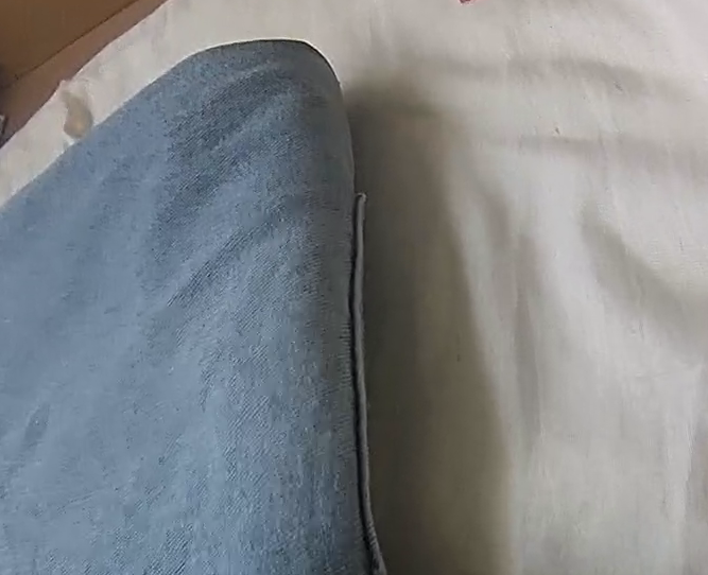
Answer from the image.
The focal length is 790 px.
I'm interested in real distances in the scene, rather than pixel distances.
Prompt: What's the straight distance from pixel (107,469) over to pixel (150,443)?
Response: 0.7 in

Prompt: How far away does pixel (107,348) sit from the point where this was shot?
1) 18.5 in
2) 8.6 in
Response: 2

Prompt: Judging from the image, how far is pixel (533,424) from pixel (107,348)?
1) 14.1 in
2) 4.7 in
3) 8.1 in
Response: 2

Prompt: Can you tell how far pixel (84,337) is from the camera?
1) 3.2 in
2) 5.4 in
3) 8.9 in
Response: 3

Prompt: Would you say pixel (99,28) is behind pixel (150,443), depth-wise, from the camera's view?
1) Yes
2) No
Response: 1

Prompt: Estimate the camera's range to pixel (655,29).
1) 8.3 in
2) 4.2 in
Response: 1

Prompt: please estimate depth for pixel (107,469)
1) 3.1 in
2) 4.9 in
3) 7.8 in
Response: 3

